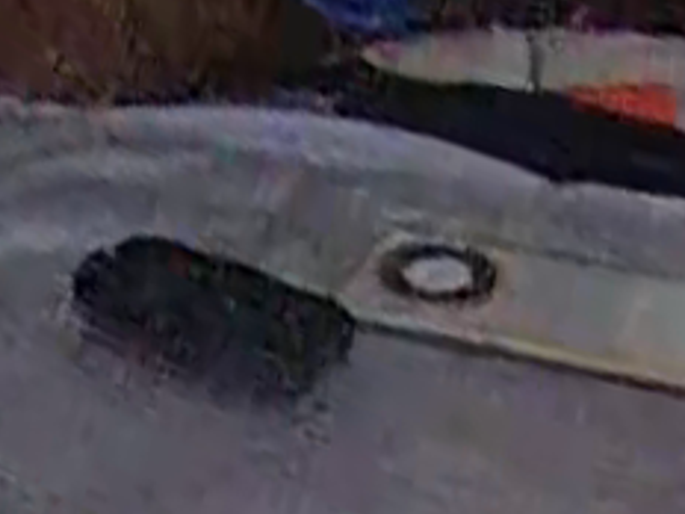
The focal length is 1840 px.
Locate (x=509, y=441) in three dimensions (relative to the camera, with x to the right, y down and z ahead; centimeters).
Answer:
(6.3, 7.0, 70.1)

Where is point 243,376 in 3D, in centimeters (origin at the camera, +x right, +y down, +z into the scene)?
(-3.7, 4.5, 71.1)

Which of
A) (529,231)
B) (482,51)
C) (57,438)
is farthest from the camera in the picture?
(482,51)

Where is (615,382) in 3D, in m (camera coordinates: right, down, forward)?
(0.105, 0.049, 0.708)

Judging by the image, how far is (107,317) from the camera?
2.388 ft

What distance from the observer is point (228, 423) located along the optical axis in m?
0.699

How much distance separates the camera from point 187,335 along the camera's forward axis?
72.1cm

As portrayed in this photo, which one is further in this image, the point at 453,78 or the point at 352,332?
the point at 453,78

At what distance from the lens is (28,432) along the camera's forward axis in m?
0.701

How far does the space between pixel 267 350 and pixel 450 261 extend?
9.0 cm

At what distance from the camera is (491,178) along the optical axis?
848mm

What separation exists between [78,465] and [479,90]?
364 mm

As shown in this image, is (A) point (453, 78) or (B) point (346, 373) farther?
(A) point (453, 78)

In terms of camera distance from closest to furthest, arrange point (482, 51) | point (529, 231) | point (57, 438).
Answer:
1. point (57, 438)
2. point (529, 231)
3. point (482, 51)

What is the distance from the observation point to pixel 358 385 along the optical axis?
715mm

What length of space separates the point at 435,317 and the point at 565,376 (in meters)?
0.057

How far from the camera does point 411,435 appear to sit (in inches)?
27.58

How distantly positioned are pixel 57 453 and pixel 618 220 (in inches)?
10.28

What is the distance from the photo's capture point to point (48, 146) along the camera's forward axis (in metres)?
0.815

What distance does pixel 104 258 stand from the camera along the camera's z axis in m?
0.742

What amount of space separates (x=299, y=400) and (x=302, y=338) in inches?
1.00

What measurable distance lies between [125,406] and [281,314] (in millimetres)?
69

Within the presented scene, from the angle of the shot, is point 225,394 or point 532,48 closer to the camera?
point 225,394
